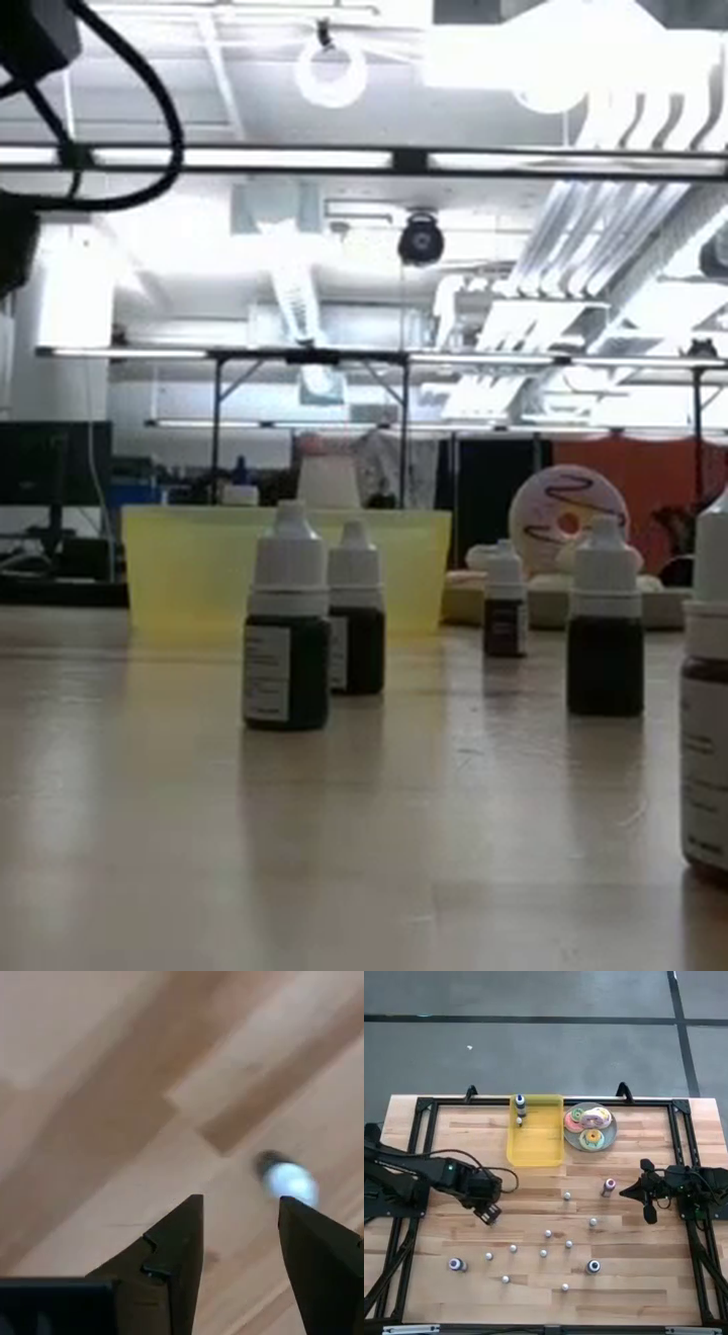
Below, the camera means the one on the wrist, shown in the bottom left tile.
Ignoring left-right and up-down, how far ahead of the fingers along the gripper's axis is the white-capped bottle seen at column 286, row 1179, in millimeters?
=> approx. 32 mm
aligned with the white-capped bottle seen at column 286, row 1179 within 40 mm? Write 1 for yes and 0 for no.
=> 1
